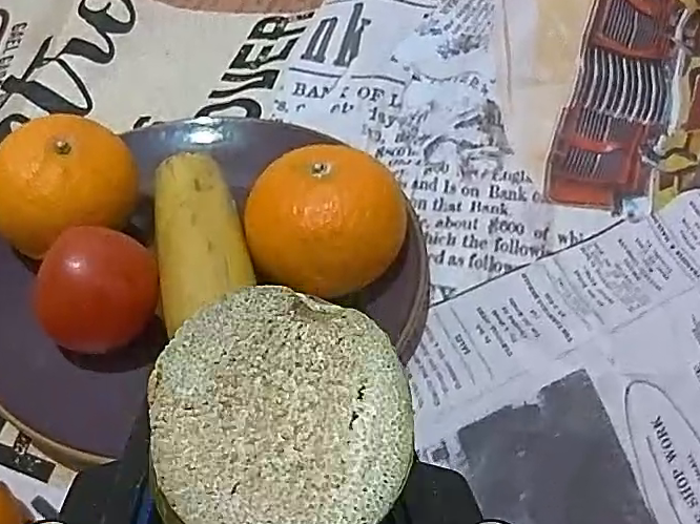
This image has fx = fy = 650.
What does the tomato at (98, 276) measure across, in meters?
Around 0.046 m across.
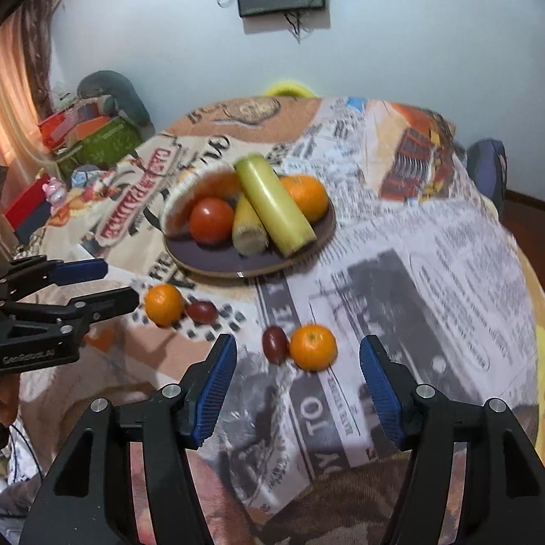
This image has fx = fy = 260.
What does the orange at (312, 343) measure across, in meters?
Around 0.033 m across.
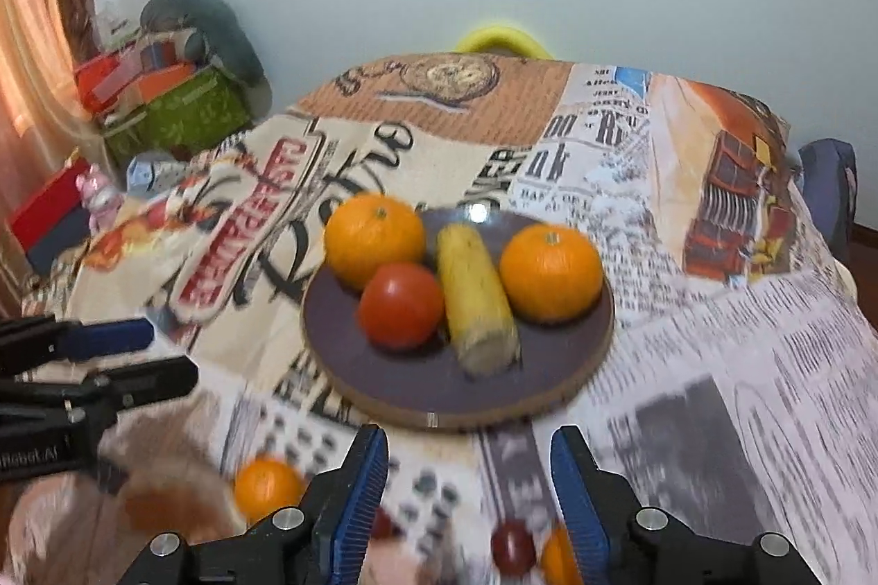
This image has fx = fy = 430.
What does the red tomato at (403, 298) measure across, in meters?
Around 0.044 m across.
